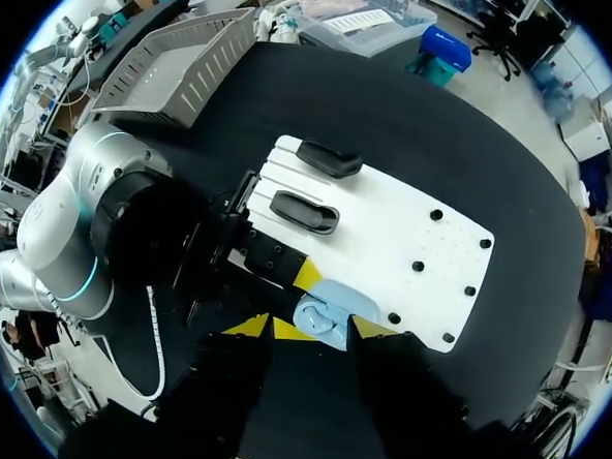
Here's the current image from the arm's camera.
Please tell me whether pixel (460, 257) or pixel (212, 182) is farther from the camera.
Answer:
Pixel (212, 182)
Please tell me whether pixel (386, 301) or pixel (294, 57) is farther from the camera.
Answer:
Pixel (294, 57)
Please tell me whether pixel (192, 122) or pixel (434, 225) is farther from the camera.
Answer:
Pixel (192, 122)
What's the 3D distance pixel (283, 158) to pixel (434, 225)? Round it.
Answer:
0.19 m
